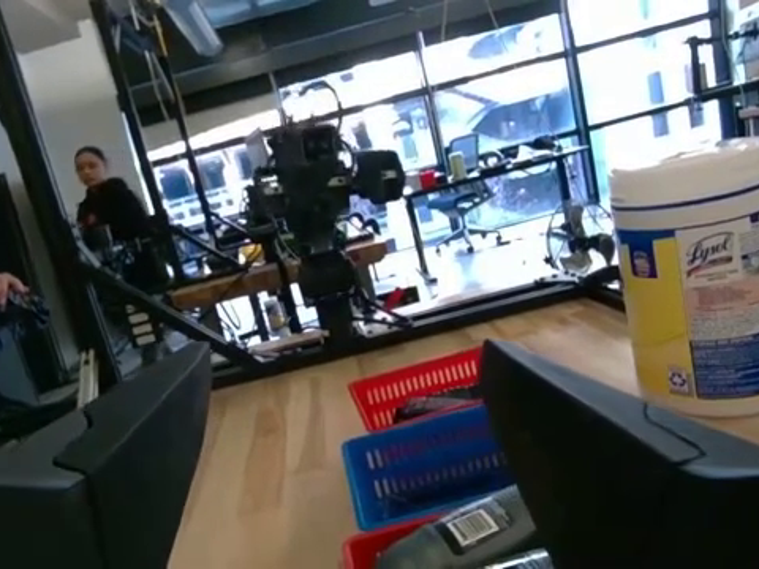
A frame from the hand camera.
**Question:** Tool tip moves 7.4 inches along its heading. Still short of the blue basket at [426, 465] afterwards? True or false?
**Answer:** true

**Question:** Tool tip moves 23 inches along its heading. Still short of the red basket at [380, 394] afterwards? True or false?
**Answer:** false

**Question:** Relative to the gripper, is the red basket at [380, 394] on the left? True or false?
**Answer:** false

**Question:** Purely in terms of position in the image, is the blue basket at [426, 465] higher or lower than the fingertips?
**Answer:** lower

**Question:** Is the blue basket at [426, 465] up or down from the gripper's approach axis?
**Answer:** down

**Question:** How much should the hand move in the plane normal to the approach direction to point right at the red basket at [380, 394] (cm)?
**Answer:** right by 6 centimetres, then down by 23 centimetres

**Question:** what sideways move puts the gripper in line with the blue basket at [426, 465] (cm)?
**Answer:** right by 8 centimetres

